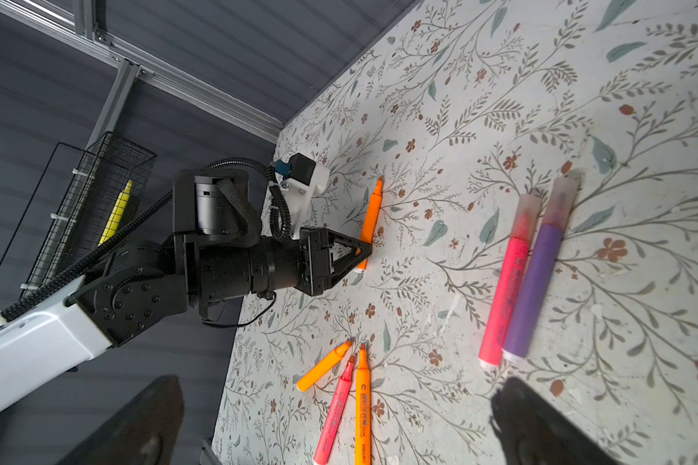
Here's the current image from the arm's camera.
Is it correct to say that the purple pen at (547, 244) sits farther from the camera than the pink pen at (341, 394)? -> No.
For a loop over y counting up from 0 in top-left-origin pixel coordinates, which is reached first, the purple pen at (547, 244) or the pink pen at (341, 394)? -> The purple pen.
From the camera's angle, does the pink pen at (341, 394) head right if it's pushed away from the purple pen at (547, 244)? -> No.
If the arm was aimed at the yellow marker at (338, 352) but stopped at the purple pen at (547, 244), on which side of its target did it miss, right or left? -> Right.
Which answer, right or left, is the true side of the gripper where the orange pen at (373, 210) sits in the camera view? -> Right.
